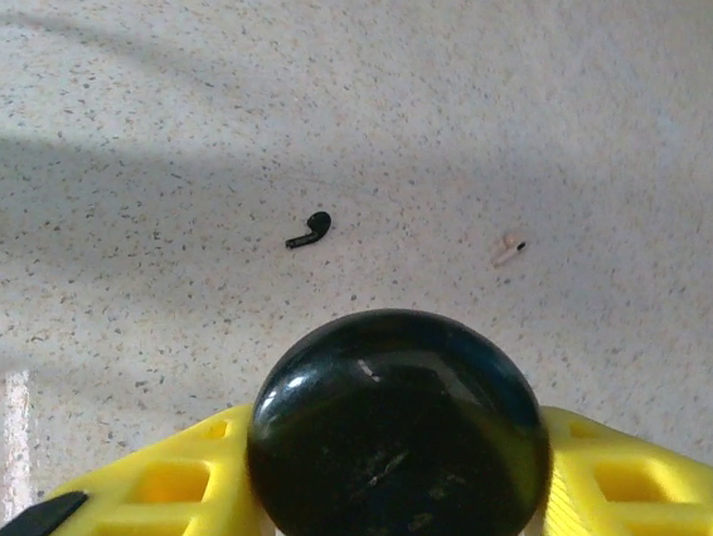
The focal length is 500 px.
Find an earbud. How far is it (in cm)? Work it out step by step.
Location: (320, 221)
Endpoints: (294, 248), (328, 215)
Span in pixels = √((328 − 294)² + (248 − 215)²) = 47 px
Actual span ≈ 3.0 cm
Depth = focal length × actual span / span in pixels = 500 × 3.0 / 47 = 31.9 cm
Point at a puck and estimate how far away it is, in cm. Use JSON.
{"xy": [398, 414], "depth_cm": 6.9}
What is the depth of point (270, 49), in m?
0.372
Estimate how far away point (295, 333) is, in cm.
28.6
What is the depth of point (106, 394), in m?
0.250
